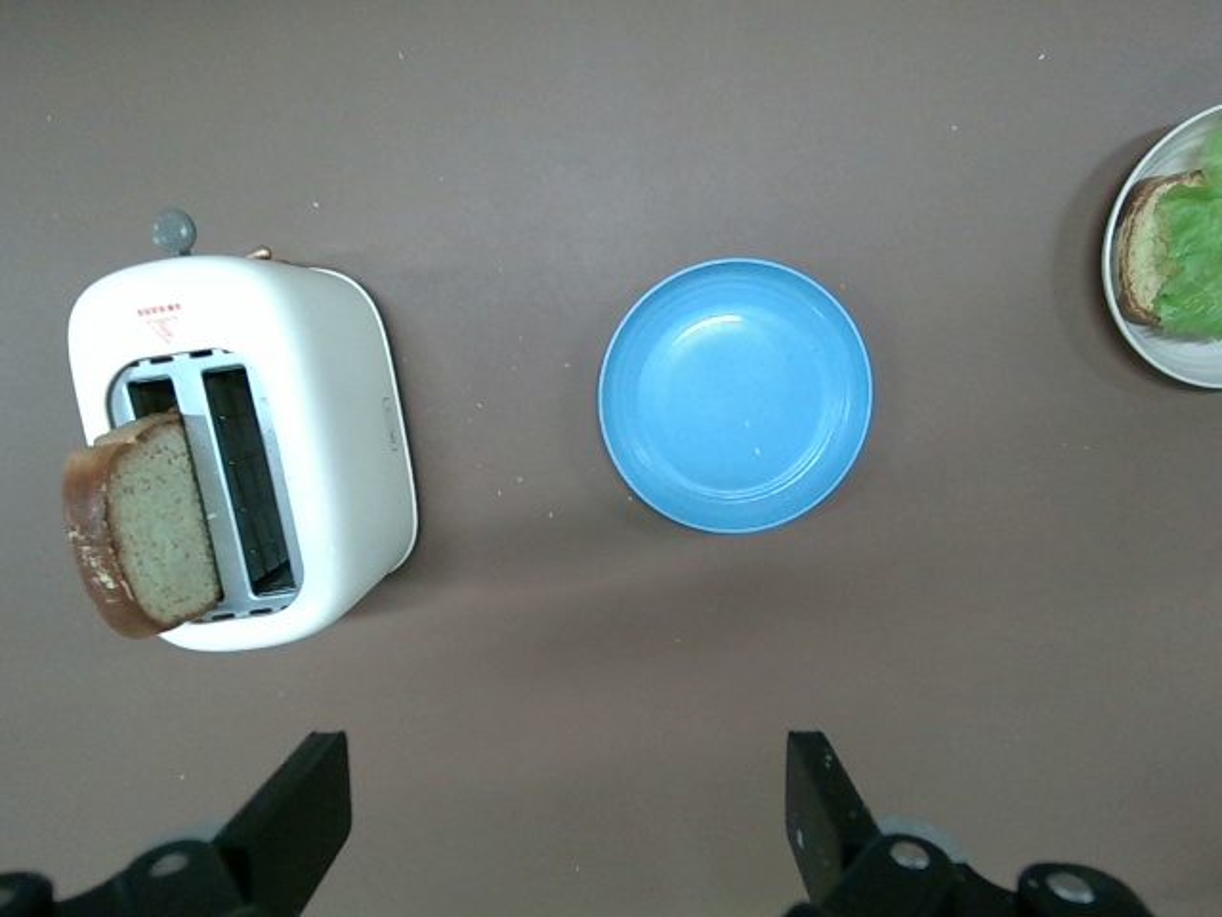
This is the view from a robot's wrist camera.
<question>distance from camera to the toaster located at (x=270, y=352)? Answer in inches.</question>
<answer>16in.</answer>
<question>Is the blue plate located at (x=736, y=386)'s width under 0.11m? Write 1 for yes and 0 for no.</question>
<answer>0</answer>
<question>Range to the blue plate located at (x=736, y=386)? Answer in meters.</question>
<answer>0.55m.</answer>
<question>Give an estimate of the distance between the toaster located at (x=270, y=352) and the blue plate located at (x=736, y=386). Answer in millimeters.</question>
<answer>316mm.</answer>
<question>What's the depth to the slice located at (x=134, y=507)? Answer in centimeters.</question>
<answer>36cm.</answer>
